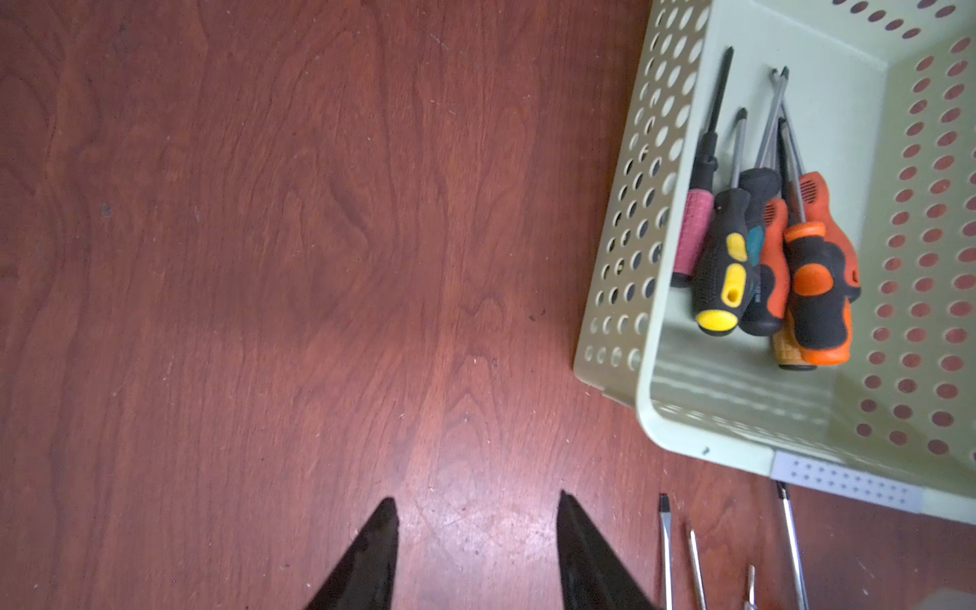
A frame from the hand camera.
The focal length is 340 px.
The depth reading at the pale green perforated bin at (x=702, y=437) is 13.5 cm.
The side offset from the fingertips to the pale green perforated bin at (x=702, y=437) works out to 8.7 cm to the right.
